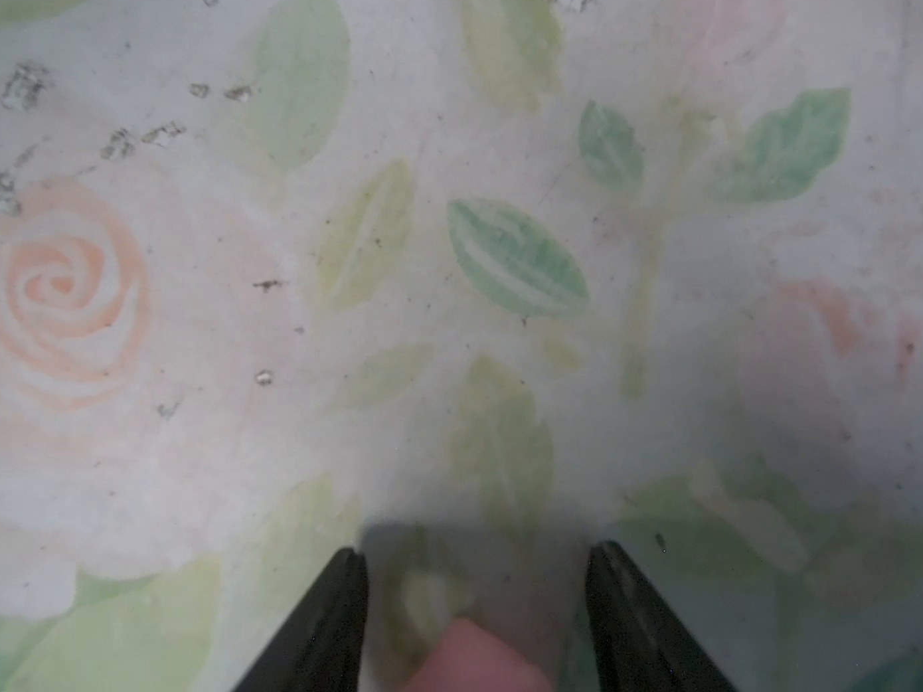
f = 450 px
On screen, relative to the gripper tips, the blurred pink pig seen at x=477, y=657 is lower.
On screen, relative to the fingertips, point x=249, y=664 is lower.
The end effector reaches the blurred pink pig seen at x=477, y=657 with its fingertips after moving 0.2 cm right, 1.7 cm down and 0.8 cm back.
